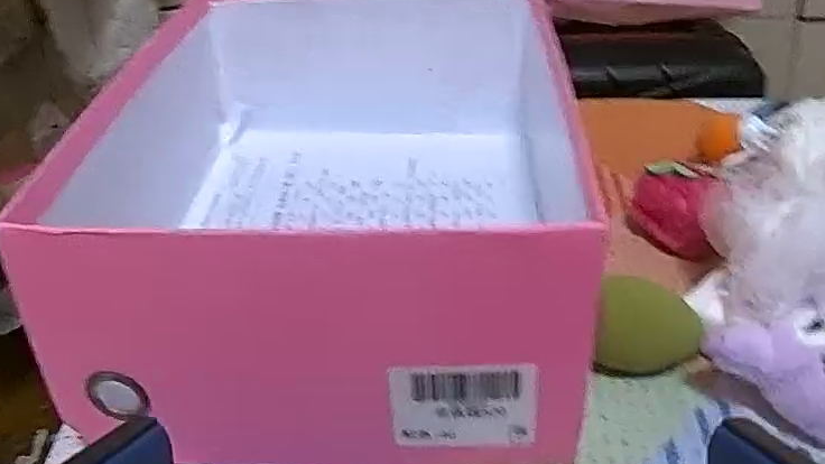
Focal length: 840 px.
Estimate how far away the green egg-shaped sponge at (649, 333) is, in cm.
35.7
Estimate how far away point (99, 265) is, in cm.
26.6
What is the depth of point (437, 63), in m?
0.512
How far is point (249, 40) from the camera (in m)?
0.518
